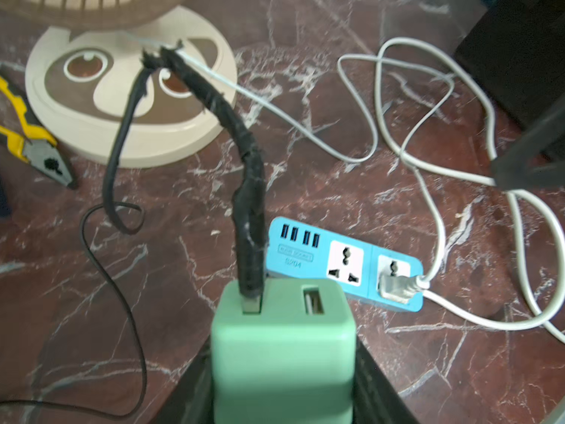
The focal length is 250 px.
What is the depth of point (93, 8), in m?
0.159
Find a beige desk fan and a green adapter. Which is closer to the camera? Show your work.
Beige desk fan: at (111, 16), depth ≈ 16.4 cm
Green adapter: at (283, 351), depth ≈ 6.5 cm
Depths: 6.5 < 16.4
Closer: green adapter
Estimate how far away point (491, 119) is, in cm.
37.6
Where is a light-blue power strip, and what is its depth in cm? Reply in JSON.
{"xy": [308, 253], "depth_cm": 23.7}
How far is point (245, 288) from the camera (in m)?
0.068
